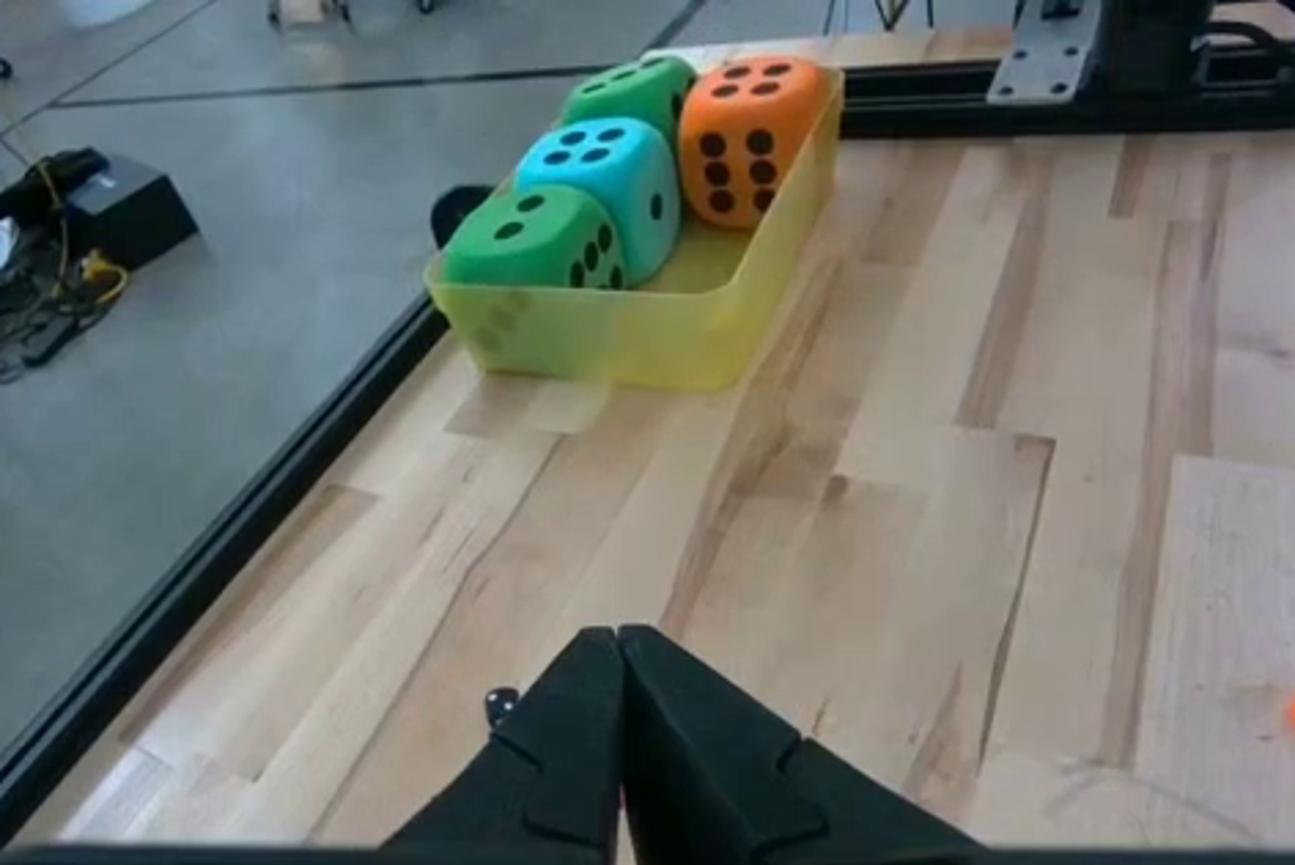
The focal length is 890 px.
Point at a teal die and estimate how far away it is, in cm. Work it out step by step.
Pixel: (599, 155)
Edge pixels: (554, 130), (676, 237)
Size in the image = sqrt((676 - 554)^2 + (237 - 130)^2) = 162 px
Physical size: about 10.1 cm
Distance from the camera = focal length * physical size / size in the image = 890 * 10.1 / 162 = 55.5 cm
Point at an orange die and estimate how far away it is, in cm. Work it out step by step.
Pixel: (753, 108)
Edge pixels: (687, 104), (794, 160)
Size in the image = sqrt((794 - 687)^2 + (160 - 104)^2) = 121 px
Physical size: about 7.3 cm
Distance from the camera = focal length * physical size / size in the image = 890 * 7.3 / 121 = 53.7 cm
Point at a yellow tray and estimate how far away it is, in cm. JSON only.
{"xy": [668, 333], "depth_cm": 45.2}
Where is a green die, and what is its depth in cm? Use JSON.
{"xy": [635, 91], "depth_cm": 55.7}
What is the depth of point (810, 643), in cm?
35.4
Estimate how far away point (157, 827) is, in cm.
37.4
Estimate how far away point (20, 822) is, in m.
0.39
